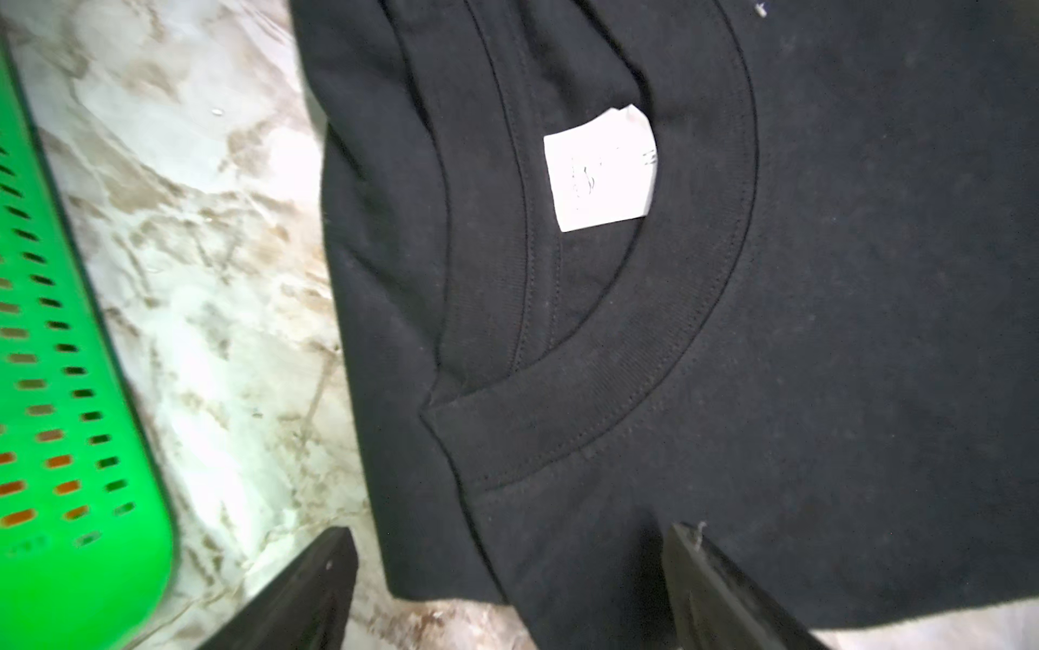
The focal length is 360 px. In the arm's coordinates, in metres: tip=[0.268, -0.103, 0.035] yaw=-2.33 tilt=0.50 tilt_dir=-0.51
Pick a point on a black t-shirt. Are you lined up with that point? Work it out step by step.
Black t-shirt: at (759, 362)
Spot straight below the gripper: (521, 513)
Error right in the picture ≈ 0.070 m
Error up in the picture ≈ 0.043 m
Picture right, in the arm's axes = (cos(yaw), sin(yaw)) = (cos(-2.33), sin(-2.33)) = (-0.688, -0.725)
Picture up, in the arm's axes = (-sin(yaw), cos(yaw)) = (0.725, -0.688)
Move = error right * picture right + error up * picture up = 0.070 * (-0.688, -0.725) + 0.043 * (0.725, -0.688) = (-0.017, -0.080) m
Goal = tip + move = (0.268, -0.103) + (-0.017, -0.080) = (0.251, -0.183) m
Length of the move = sqrt((-0.017)^2 + (-0.080)^2) = 0.082 m
Lined up (within 0.02 m)? 0.082 >= 0.02, so no
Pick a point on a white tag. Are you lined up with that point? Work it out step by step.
White tag: at (600, 156)
Spot straight below the gripper: (521, 513)
Error right in the picture ≈ 0.025 m
Error up in the picture ≈ 0.105 m
Picture right, in the arm's axes = (cos(yaw), sin(yaw)) = (cos(-2.33), sin(-2.33)) = (-0.688, -0.725)
Picture up, in the arm's axes = (-sin(yaw), cos(yaw)) = (0.725, -0.688)
Move = error right * picture right + error up * picture up = 0.025 * (-0.688, -0.725) + 0.105 * (0.725, -0.688) = (0.059, -0.090) m
Goal = tip + move = (0.268, -0.103) + (0.059, -0.090) = (0.327, -0.193) m
Length of the move = sqrt(0.059^2 + (-0.090)^2) = 0.108 m
Lined up (within 0.02 m)? 0.108 >= 0.02, so no
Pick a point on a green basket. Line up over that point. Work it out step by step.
Green basket: at (84, 518)
Spot straight below the gripper: (521, 513)
Error right in the picture ≈ -0.127 m
Error up in the picture ≈ 0.001 m
Picture right, in the arm's axes = (cos(yaw), sin(yaw)) = (cos(-2.33), sin(-2.33)) = (-0.688, -0.725)
Picture up, in the arm's axes = (-sin(yaw), cos(yaw)) = (0.725, -0.688)
Move = error right * picture right + error up * picture up = -0.127 * (-0.688, -0.725) + 0.001 * (0.725, -0.688) = (0.088, 0.091) m
Goal = tip + move = (0.268, -0.103) + (0.088, 0.091) = (0.356, -0.012) m
Length of the move = sqrt(0.088^2 + 0.091^2) = 0.127 m
Lined up already (within 0.02 m)? 0.127 >= 0.02, so no
